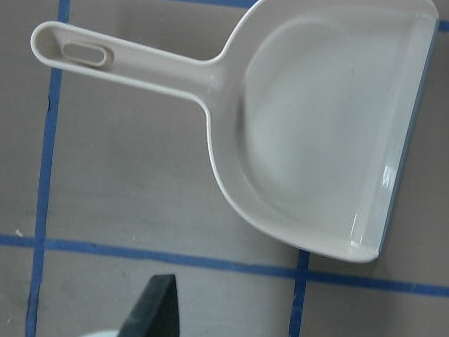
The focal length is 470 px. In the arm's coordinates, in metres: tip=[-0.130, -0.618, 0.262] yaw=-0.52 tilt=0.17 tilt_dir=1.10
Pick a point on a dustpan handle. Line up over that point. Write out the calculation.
Dustpan handle: pixel (63, 45)
Spot straight below the gripper: (306, 197)
Gap right in the image ≈ -0.178 m
Gap up in the image ≈ 0.122 m
Image right, in the arm's axes = (cos(yaw), sin(yaw)) = (cos(-0.52), sin(-0.52)) = (0.868, -0.497)
Image up, in the arm's axes = (-sin(yaw), cos(yaw)) = (0.497, 0.868)
Move = gap right * image right + gap up * image up = -0.178 * (0.868, -0.497) + 0.122 * (0.497, 0.868) = (-0.094, 0.194) m
New position = tip + move = (-0.130, -0.618) + (-0.094, 0.194) = (-0.224, -0.424) m
Distance to move = sqrt((-0.094)^2 + 0.194^2) = 0.216 m
Lined up before moving (within 0.02 m)? 0.216 >= 0.02, so no
